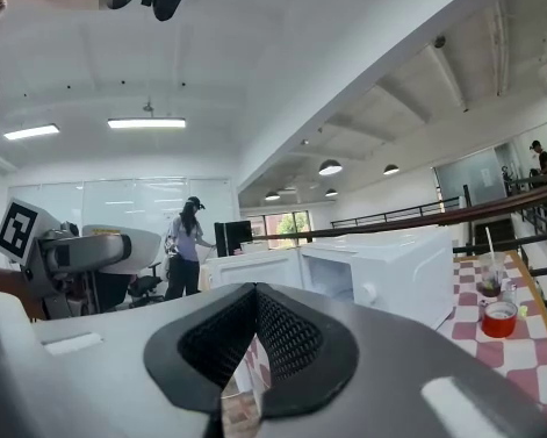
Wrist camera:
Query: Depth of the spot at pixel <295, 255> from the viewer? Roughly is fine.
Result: 69 cm
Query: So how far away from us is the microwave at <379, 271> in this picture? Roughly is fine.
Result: 31 cm
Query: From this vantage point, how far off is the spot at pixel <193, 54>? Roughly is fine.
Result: 179 cm
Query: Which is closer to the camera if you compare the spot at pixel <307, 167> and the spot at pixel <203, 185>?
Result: the spot at pixel <203, 185>
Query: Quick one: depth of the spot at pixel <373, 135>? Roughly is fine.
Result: 488 cm
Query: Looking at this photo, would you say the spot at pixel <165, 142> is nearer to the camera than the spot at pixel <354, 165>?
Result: yes
